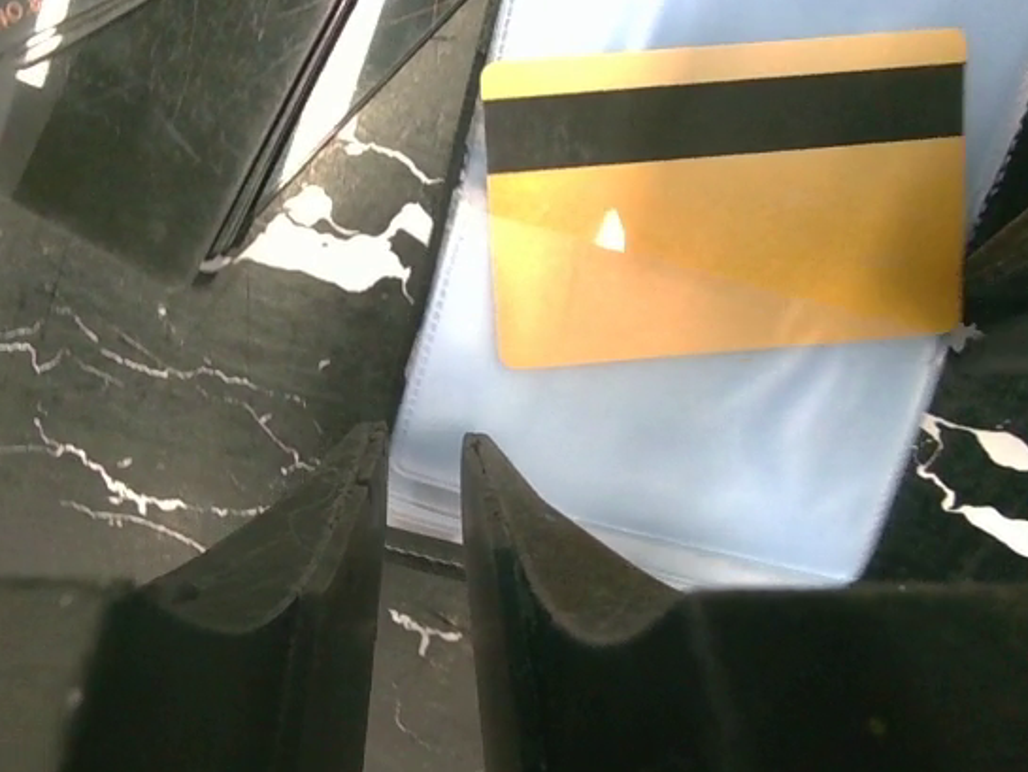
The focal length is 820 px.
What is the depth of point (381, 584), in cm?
17.4
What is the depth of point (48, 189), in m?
0.145
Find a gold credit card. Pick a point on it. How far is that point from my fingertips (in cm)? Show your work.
Where the fingertips would meet: at (409, 448), depth ≈ 14.9 cm
Gold credit card: at (729, 182), depth ≈ 14.4 cm
Ahead = object depth − fingertip depth = 14.4 − 14.9 = -0.5 cm
Right of the fingertips ≈ 5.6 cm
Down from the fingertips ≈ -4.8 cm
Total distance = √(ahead² + right² + down²) = √((-0.5)² + 5.6² + (-4.8)²) = 7.4 cm
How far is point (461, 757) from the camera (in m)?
0.182
